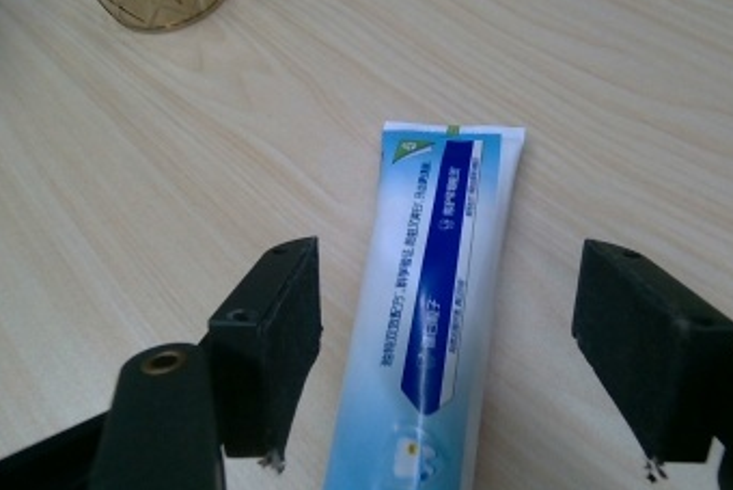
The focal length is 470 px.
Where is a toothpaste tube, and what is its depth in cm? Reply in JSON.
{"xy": [410, 402], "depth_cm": 13.4}
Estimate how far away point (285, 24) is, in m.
0.247
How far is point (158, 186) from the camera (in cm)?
20.4
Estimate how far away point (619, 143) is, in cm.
19.6
